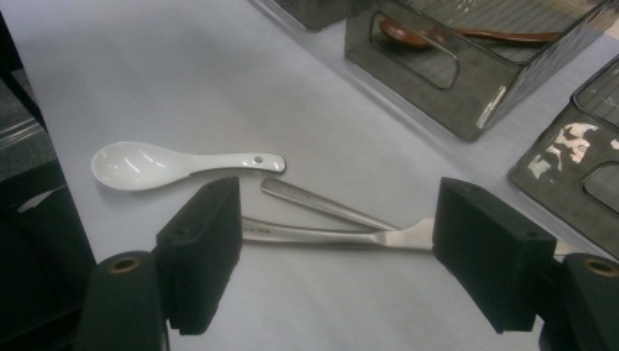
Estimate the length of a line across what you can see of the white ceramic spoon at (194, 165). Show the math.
Physical size ≈ 13.3 cm
Endpoints: (91, 165), (283, 165)
Size in the image = 283 - 91 = 192 px
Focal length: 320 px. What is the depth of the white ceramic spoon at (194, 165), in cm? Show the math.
Depth = focal length * physical size / size in the image = 320 * 13.3 / 192 = 22.2 cm
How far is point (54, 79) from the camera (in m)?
0.302
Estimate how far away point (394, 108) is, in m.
0.275
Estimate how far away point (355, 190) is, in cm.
23.1
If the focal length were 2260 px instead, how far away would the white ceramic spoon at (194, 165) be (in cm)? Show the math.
Depth = focal length * physical size / size in the image = 2260 * 13.3 / 192 = 156.6 cm
